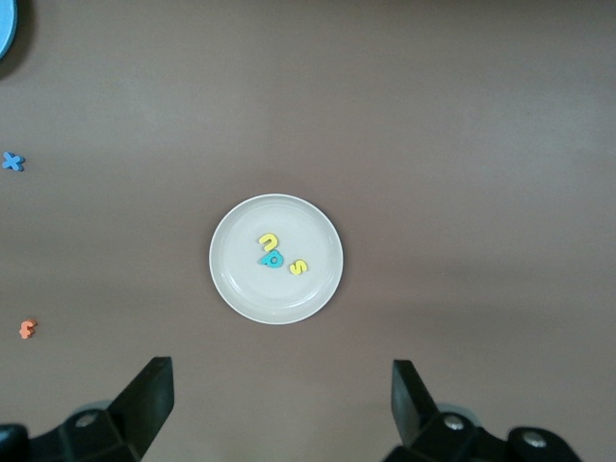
Q1. Need depth of point column 307, row 143 from the camera. Measure in inches. Digits only.
A1. 21.5

Q2. At what distance from the camera does point column 571, row 402 appear? Measure in inches. Digits only.
A2. 23.4

Q3. how far between point column 225, row 124 and point column 299, row 24
Measure in inches. Digits only.
A3. 6.9

Q4. Is point column 79, row 189 nearer than 14 in to the camera or not? Write 1 for yes and 0 for no.
A4. 0

Q5. Camera-to-point column 225, row 124 range? Measure in inches. Digits only.
A5. 21.4

Q6. How much is the distance from point column 474, row 299 to point column 307, row 143? Measure in inches. Digits only.
A6. 13.8

Q7. depth of point column 439, row 288
Measure in inches. Digits only.
A7. 22.6

